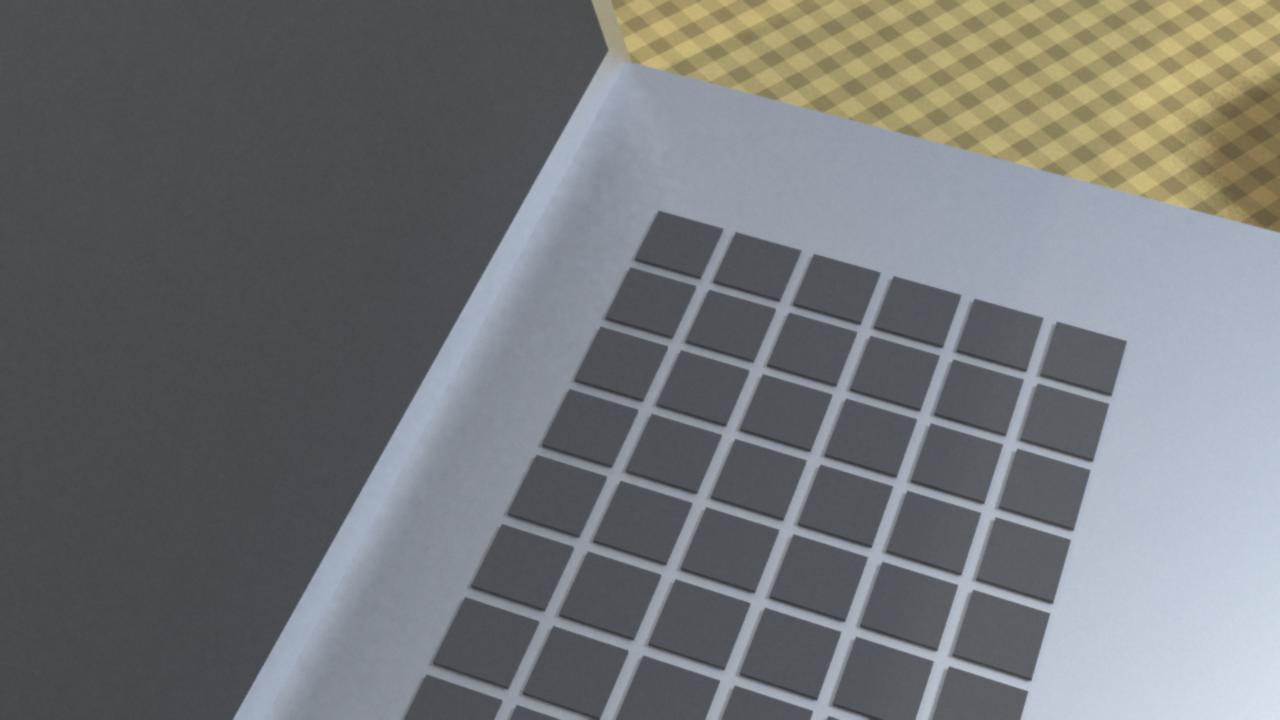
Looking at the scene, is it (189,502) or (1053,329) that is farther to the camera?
(1053,329)

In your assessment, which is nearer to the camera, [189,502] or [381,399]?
[189,502]

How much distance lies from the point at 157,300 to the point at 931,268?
0.190 meters

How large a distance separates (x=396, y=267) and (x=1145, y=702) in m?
0.173

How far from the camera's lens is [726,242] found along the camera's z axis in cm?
47.1

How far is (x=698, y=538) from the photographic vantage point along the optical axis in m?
0.417

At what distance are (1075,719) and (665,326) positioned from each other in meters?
0.125

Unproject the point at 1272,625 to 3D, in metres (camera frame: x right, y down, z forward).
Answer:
(0.127, 0.053, 0.407)

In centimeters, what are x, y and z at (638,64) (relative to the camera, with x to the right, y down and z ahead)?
(0.0, -7.4, 50.8)

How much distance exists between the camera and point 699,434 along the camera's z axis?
1.424 feet

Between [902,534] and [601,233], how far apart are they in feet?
0.345

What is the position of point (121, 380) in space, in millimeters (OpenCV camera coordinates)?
(-88, 3, 344)

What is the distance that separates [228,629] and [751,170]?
0.178m

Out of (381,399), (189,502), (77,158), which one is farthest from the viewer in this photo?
(381,399)

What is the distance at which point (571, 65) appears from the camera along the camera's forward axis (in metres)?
0.482

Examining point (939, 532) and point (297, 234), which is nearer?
point (297, 234)

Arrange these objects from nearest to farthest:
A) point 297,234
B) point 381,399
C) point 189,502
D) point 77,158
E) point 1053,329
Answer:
point 77,158
point 189,502
point 297,234
point 381,399
point 1053,329

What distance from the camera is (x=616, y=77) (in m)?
0.505

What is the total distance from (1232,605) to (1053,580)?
36 mm

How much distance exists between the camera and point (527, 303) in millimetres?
458

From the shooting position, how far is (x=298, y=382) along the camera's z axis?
0.391 m

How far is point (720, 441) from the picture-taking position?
43.4 centimetres

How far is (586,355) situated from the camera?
1.467ft
